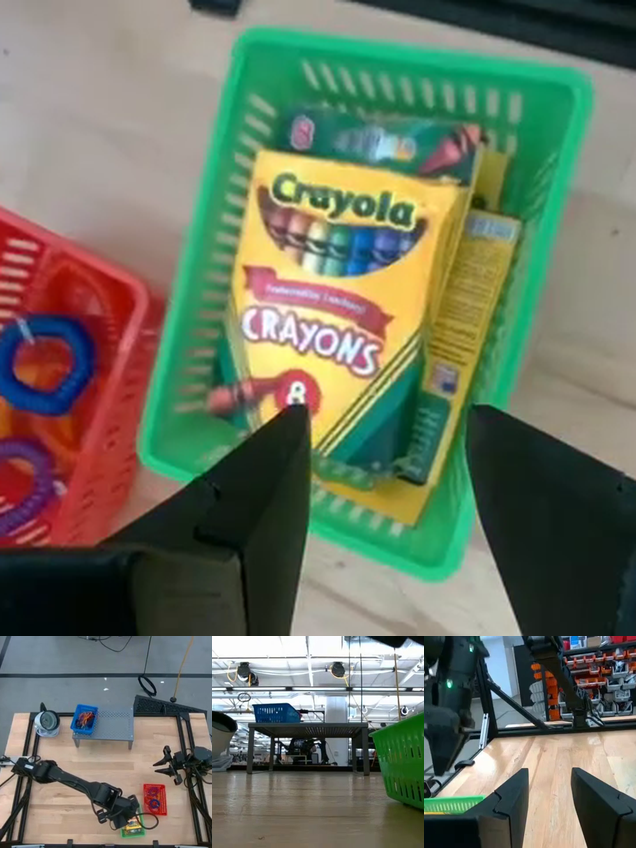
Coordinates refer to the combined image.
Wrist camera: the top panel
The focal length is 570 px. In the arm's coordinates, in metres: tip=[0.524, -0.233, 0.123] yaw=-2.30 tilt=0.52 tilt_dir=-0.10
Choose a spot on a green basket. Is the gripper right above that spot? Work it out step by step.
Green basket: at (190, 303)
Spot straight below the gripper: (450, 398)
Offset right in the image ≈ -0.082 m
Offset up in the image ≈ 0.032 m
Image right, in the arm's axes = (cos(yaw), sin(yaw)) = (cos(-2.30), sin(-2.30)) = (-0.666, -0.746)
Image up, in the arm's axes = (-sin(yaw), cos(yaw)) = (0.746, -0.666)
Move = offset right * image right + offset up * image up = -0.082 * (-0.666, -0.746) + 0.032 * (0.746, -0.666) = (0.078, 0.040) m
New position = tip + move = (0.524, -0.233) + (0.078, 0.040) = (0.602, -0.193) m
Length of the move = sqrt(0.078^2 + 0.040^2) = 0.088 m
Lined up (within 0.02 m)? 0.088 >= 0.02, so no
